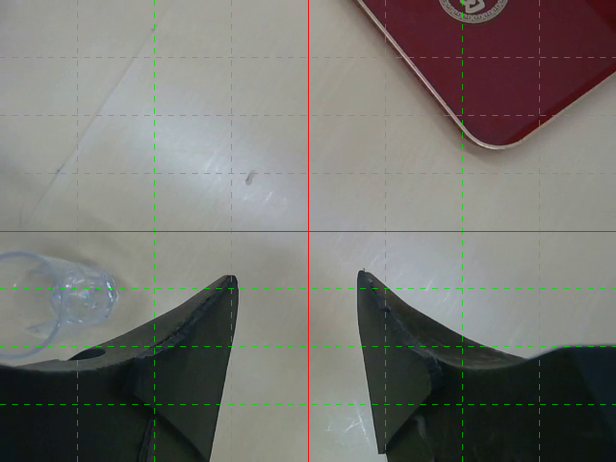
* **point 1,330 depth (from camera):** 29.7cm
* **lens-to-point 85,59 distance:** 31.3cm
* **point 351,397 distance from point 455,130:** 21.2cm
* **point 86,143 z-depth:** 30.6cm
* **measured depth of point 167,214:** 29.6cm
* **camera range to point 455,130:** 28.6cm
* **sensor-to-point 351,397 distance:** 27.3cm
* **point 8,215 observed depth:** 30.5cm
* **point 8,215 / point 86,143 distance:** 8.6cm
